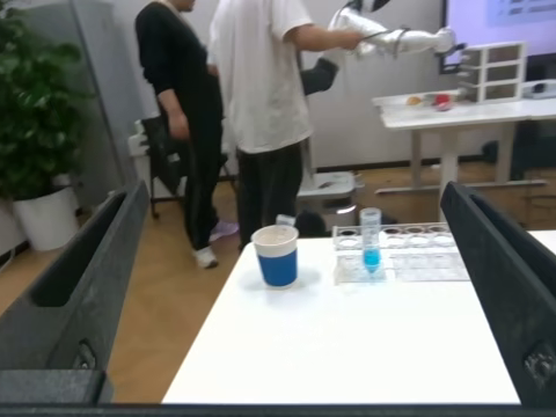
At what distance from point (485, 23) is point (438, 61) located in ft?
1.24

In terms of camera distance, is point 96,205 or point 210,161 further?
point 96,205

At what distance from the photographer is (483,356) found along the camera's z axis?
0.46 metres

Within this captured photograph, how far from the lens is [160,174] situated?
99.06 inches

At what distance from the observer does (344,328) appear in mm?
534

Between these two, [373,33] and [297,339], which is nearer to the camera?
[297,339]

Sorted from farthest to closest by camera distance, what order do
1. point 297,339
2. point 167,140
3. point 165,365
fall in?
point 167,140 > point 165,365 > point 297,339

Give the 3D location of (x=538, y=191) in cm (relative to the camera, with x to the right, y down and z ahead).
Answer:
(179.2, -11.6, 261.8)

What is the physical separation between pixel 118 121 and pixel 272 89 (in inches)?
87.93

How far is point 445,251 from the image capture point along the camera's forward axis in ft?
2.26

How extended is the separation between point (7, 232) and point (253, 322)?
2834 millimetres

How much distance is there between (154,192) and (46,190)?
3.017 ft

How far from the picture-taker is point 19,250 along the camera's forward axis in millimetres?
2732

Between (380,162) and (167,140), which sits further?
(380,162)

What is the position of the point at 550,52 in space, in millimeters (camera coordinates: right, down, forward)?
(1958, -1119, 2723)

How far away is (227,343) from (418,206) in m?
2.38

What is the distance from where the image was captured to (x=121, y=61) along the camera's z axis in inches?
128.44

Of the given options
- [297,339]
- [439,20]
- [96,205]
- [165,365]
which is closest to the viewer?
[297,339]

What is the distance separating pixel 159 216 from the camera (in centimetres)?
311.4

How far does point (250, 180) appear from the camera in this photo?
171.4cm

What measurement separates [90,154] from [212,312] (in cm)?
307.7

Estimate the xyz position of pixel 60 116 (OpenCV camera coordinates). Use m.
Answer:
(-1.586, -0.673, 2.661)

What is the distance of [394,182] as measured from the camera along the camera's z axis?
3.20m
